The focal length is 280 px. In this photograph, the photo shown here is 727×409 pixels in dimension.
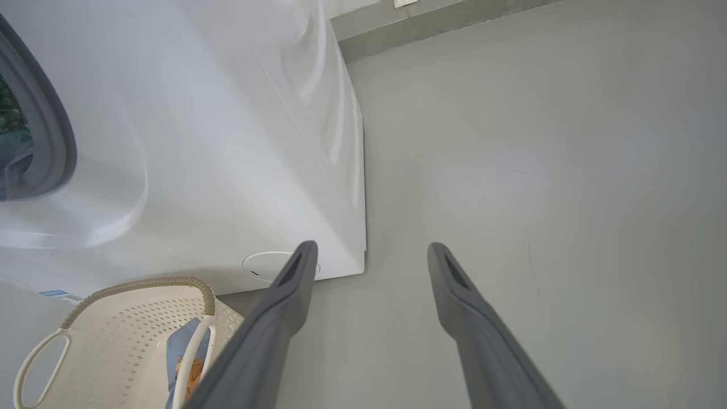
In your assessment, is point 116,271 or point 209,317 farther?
point 116,271

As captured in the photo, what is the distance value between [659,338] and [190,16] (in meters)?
0.500

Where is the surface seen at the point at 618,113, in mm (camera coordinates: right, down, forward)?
(440, -155, 459)

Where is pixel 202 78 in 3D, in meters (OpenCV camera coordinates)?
(-0.104, -0.081, 0.175)

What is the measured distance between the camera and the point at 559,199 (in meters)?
0.405

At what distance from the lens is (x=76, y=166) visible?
0.850 ft

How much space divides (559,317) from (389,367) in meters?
0.215

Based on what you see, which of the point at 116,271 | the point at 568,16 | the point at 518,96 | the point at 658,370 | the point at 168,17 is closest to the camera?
the point at 168,17

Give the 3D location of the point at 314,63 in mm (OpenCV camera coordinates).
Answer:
(-64, -184, 362)

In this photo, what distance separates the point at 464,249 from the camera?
40.9 cm

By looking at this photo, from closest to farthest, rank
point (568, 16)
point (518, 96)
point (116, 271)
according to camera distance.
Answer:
1. point (116, 271)
2. point (518, 96)
3. point (568, 16)

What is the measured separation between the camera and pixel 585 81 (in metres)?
0.525

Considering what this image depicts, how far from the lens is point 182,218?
29.3 cm

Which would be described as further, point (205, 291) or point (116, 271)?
point (116, 271)

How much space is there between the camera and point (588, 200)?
15.39 inches

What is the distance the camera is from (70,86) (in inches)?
7.64

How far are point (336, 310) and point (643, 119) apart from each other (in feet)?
1.934

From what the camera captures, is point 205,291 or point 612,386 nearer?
point 612,386

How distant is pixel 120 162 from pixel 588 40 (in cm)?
87.4

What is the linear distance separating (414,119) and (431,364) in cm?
48.2

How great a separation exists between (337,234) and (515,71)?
1.865 feet

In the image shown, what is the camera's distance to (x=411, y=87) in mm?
699

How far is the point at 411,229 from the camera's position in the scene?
45.9 cm
